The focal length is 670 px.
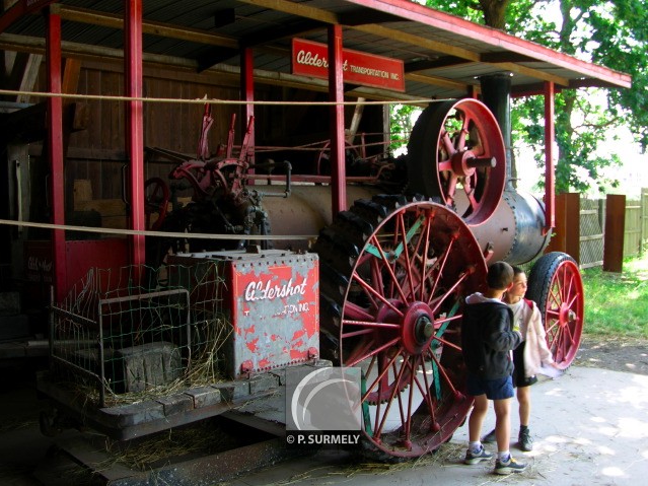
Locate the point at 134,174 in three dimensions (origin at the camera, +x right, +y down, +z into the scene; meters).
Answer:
(-1.15, -0.42, 4.08)

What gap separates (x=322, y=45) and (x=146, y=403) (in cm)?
381

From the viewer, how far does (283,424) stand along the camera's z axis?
14.4ft

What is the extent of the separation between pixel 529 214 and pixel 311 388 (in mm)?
3943

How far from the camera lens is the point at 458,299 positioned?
16.9 ft

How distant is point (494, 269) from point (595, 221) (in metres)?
11.6

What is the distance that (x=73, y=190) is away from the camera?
8.40 m

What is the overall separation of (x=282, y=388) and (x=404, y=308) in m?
1.22

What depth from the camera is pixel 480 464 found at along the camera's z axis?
4.33 meters

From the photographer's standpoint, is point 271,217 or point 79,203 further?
point 79,203

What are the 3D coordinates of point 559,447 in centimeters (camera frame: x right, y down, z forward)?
(160, 139, 456)

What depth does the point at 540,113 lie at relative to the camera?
1234 centimetres

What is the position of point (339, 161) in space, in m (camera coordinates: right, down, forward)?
(0.12, -0.62, 5.11)

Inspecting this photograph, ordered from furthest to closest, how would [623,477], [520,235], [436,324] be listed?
[520,235], [436,324], [623,477]

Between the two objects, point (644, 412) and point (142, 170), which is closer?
point (142, 170)

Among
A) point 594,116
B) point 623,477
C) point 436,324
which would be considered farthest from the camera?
point 594,116

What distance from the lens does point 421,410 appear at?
492cm

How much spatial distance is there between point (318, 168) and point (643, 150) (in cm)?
813

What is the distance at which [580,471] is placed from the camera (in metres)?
4.15

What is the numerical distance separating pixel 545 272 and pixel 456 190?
116 cm

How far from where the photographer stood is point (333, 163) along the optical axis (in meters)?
5.14

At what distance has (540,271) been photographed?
649 cm
